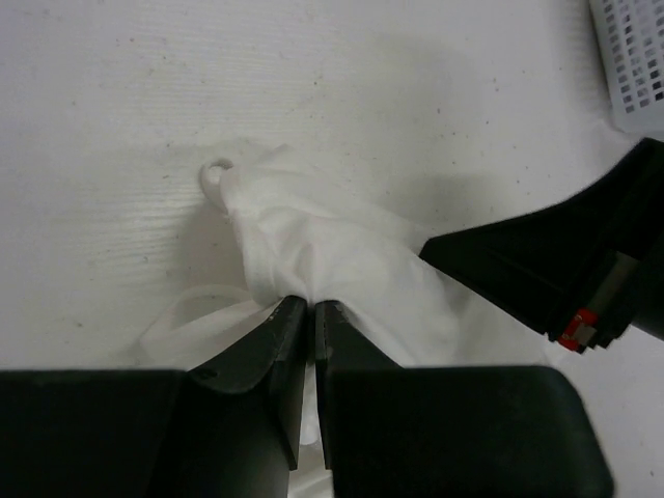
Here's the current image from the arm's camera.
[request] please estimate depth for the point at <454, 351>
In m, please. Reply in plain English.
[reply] About 0.276 m from the camera.
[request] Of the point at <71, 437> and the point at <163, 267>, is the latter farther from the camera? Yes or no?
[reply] yes
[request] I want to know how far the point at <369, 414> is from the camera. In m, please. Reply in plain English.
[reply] Its depth is about 0.032 m.
